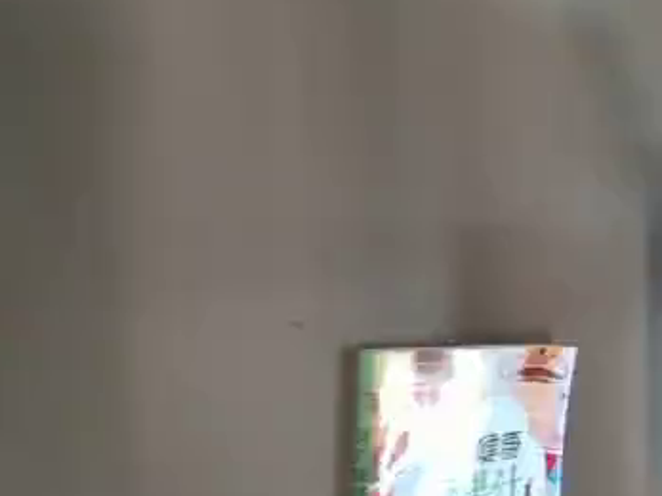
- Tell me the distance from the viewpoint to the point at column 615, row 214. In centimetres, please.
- 56.5 centimetres
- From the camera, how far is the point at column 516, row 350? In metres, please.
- 0.462 metres
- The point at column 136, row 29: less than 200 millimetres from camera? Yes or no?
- no
